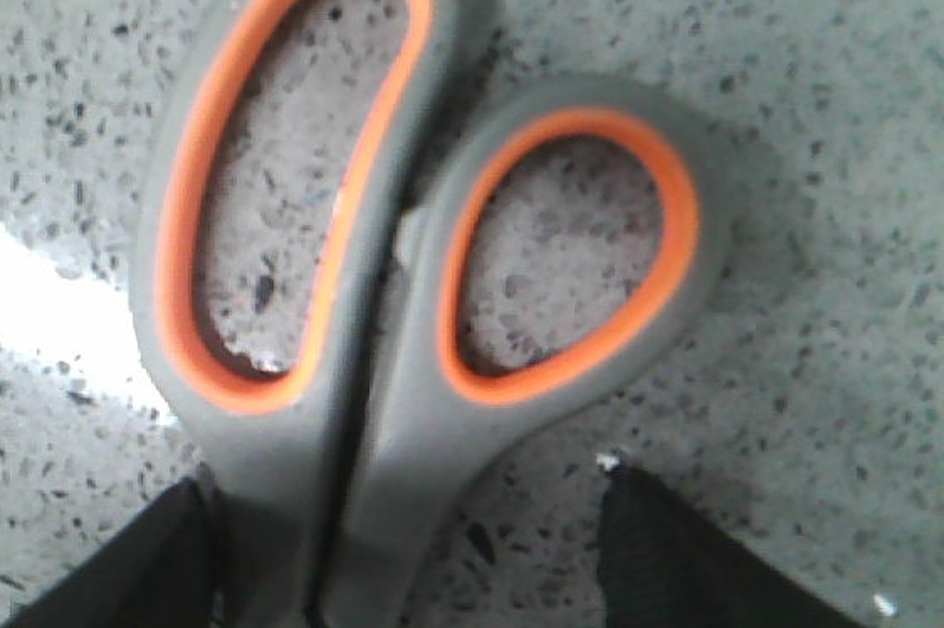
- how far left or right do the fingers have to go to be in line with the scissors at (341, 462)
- Left 1.1 cm
